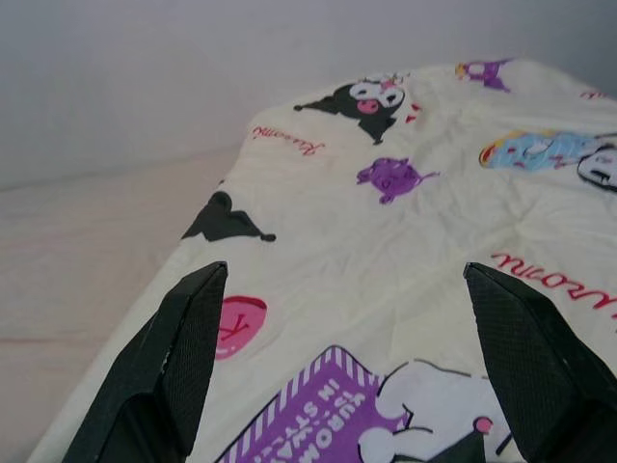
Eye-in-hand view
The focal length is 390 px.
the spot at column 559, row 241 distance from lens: 348 mm
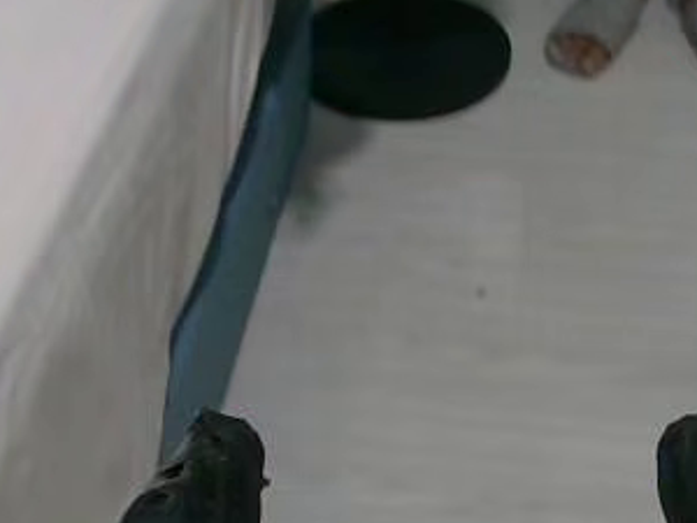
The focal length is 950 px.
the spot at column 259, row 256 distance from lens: 1120 mm
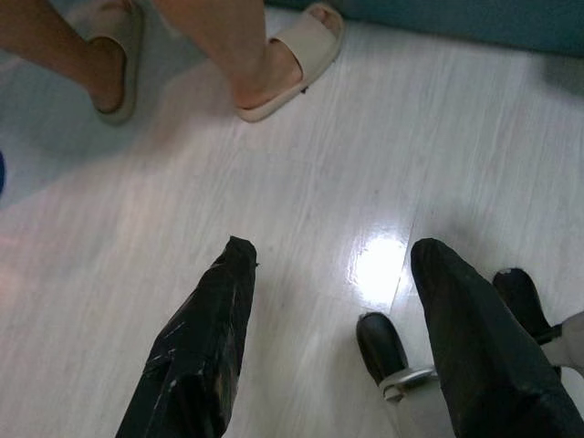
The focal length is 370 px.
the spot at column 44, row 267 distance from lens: 709 mm
